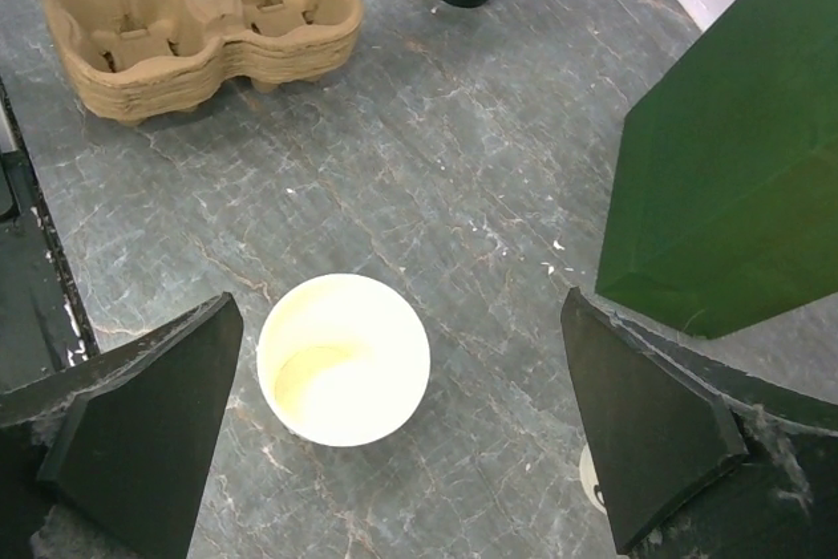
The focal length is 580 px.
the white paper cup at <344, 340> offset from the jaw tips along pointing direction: 110 mm
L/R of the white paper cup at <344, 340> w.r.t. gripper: left
